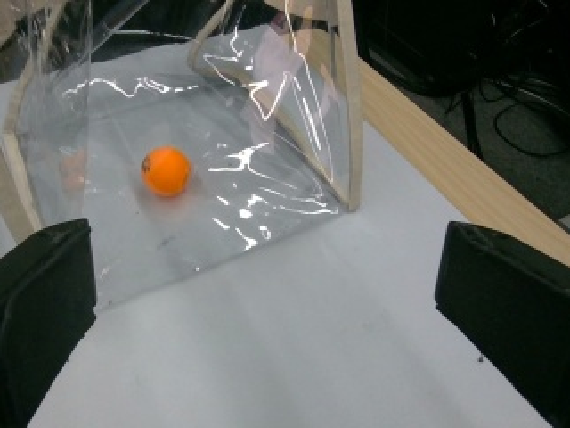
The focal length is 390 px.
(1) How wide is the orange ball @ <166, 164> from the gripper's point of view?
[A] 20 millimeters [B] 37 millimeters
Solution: B
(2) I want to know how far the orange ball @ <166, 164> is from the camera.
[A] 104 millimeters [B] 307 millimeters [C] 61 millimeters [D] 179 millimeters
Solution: B
